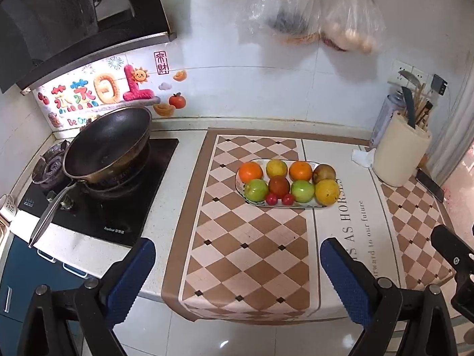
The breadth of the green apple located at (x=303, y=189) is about 5.8 cm.
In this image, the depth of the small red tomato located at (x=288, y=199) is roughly 47.2 cm.
